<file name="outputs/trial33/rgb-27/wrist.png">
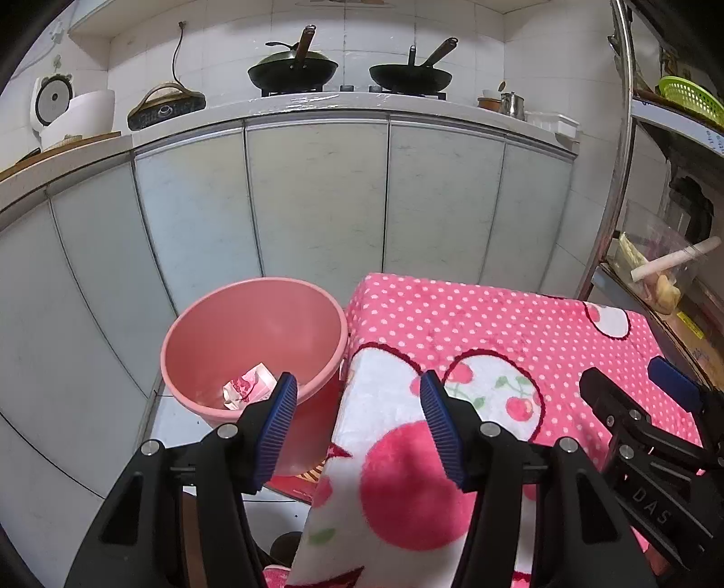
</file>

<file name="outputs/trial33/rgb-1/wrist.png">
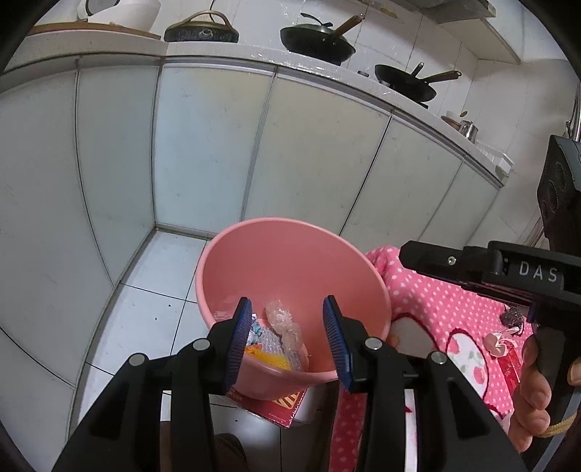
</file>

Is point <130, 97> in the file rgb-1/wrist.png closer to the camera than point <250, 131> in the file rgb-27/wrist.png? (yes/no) yes
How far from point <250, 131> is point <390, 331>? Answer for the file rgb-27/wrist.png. approx. 0.661 m
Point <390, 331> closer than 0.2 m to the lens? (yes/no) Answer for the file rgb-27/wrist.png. no
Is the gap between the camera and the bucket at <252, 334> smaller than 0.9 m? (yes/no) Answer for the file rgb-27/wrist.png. yes
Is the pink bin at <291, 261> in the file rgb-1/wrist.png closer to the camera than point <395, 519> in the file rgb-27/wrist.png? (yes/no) no
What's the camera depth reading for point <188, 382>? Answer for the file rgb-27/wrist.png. approx. 0.292 m
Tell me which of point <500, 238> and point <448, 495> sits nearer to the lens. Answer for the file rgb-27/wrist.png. point <448, 495>
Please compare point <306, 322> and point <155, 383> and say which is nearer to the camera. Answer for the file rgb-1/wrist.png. point <155, 383>
